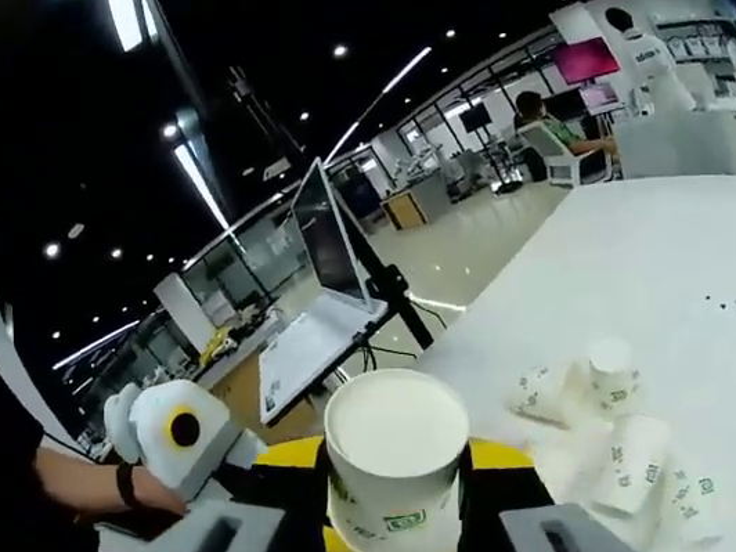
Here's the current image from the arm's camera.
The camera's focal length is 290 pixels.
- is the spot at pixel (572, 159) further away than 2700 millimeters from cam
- no
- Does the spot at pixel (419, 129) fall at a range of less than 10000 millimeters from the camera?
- yes
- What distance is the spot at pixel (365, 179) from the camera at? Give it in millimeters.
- 5802 millimeters
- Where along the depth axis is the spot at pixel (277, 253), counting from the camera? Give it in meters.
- 5.604 meters
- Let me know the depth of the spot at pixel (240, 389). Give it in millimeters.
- 1567 millimeters
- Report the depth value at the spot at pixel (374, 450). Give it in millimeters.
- 79 millimeters
